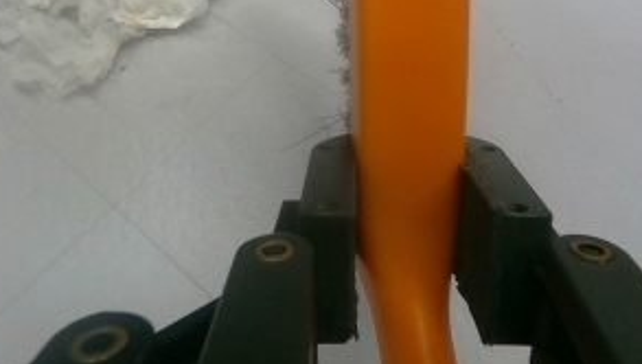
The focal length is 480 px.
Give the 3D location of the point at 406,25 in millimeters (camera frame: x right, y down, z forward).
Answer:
(16, -29, 85)

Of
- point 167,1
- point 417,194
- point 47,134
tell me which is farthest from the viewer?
point 167,1

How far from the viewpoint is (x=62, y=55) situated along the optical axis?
0.220 m

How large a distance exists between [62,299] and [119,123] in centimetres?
7.2

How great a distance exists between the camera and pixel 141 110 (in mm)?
208

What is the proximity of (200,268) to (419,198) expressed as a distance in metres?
0.109

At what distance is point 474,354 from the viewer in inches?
6.15

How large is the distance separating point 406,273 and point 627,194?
0.129 m

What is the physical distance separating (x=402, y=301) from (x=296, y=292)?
1.51 inches

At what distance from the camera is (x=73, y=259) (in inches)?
7.22

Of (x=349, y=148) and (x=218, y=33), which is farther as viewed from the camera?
(x=218, y=33)

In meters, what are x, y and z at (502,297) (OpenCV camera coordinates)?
(0.030, 0.019, 0.077)

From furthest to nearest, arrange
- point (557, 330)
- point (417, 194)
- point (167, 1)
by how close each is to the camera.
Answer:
point (167, 1) > point (417, 194) > point (557, 330)

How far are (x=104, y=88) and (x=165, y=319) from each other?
106 mm

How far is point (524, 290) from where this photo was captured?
7.6 cm

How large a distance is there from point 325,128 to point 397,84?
0.110 m

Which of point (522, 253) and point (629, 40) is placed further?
point (629, 40)

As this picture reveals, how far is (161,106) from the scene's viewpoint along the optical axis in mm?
208

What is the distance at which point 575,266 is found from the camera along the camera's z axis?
0.217 ft

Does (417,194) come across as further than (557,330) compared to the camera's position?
Yes

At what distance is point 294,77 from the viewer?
20.8 cm

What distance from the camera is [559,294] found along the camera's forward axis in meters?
0.066

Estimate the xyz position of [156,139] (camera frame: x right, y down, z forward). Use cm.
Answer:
(-6.7, -1.8, 20.1)
